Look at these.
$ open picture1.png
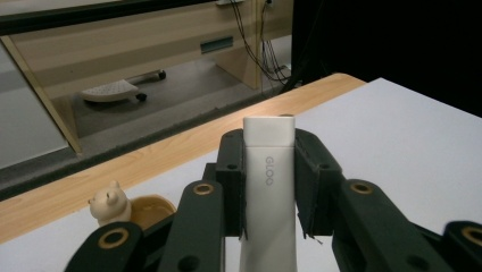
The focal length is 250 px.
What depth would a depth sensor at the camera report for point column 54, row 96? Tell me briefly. Roughly 112.2 cm.
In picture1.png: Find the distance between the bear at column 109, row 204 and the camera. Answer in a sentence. Its depth is about 18.4 cm.
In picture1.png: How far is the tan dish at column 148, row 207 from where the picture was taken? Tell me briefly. Looks like 22.2 cm.
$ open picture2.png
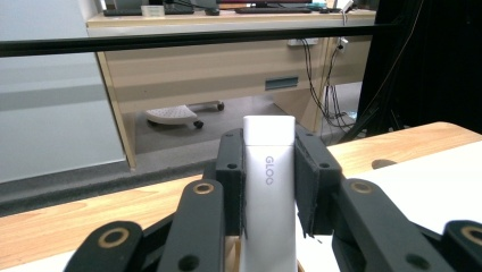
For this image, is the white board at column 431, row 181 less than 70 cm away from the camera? yep
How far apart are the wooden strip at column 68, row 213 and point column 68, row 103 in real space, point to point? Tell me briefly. Best guess: 98.8 cm.
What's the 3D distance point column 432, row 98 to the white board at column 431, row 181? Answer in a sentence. I get 115.8 cm.
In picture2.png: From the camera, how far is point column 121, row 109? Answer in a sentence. It's roughly 119.3 cm from the lens.
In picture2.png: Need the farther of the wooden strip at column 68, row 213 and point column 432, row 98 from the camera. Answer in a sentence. Point column 432, row 98 is the more distant one.
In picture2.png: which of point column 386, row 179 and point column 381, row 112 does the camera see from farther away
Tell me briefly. Point column 381, row 112, by depth.
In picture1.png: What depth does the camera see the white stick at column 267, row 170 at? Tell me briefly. Roughly 9.2 cm from the viewpoint.
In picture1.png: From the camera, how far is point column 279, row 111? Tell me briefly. Depth: 48.3 cm.
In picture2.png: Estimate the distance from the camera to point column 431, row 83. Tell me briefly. About 119.6 cm from the camera.
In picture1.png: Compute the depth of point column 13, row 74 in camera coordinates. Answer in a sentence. The depth is 98.1 cm.
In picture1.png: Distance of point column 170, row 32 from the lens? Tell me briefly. About 125.3 cm from the camera.
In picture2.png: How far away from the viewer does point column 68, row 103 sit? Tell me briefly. Roughly 107.8 cm.
